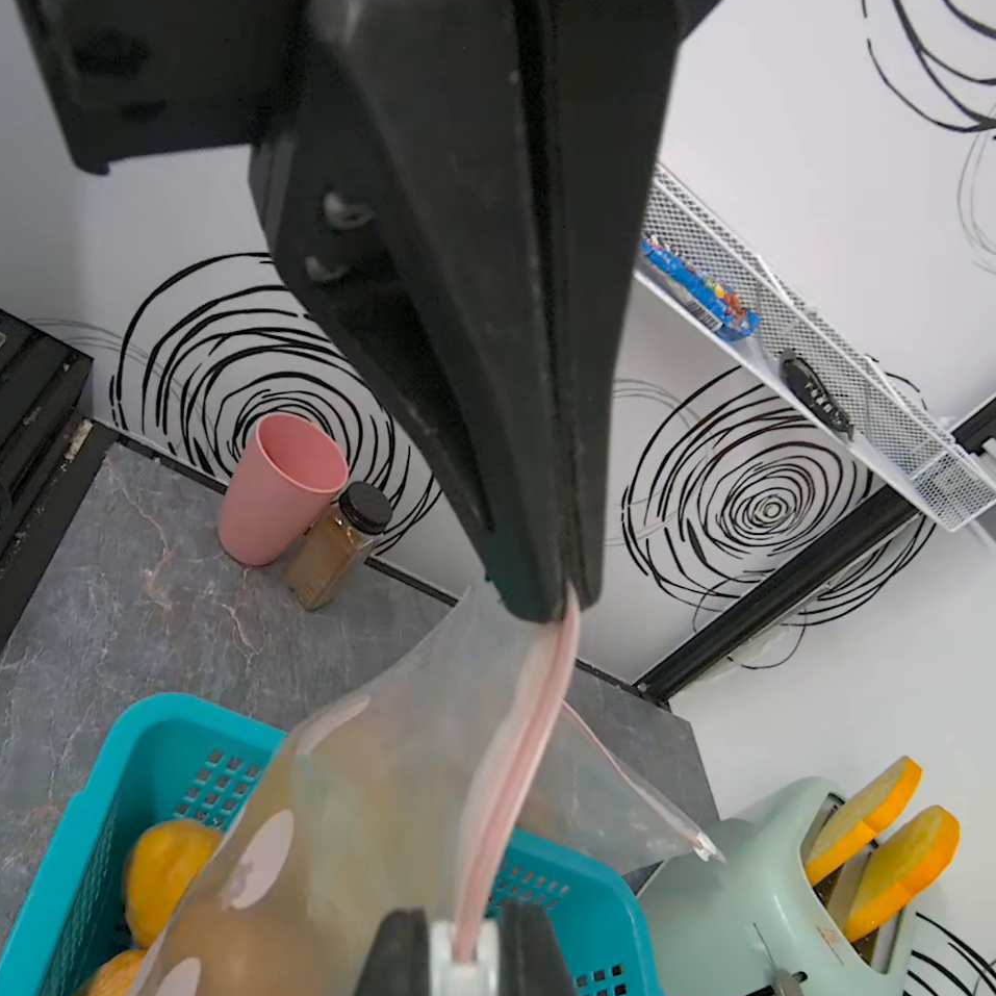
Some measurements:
Operator: Width across the pink cup, please. Measure in cm. Round it. Format: JSON
Robot: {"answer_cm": 7}
Operator: So how long's the pink cup, in cm? Round it. Format: JSON
Robot: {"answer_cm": 12}
Operator: What distance separates the pink cup from the camera, in cm? Round it. Format: JSON
Robot: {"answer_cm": 52}
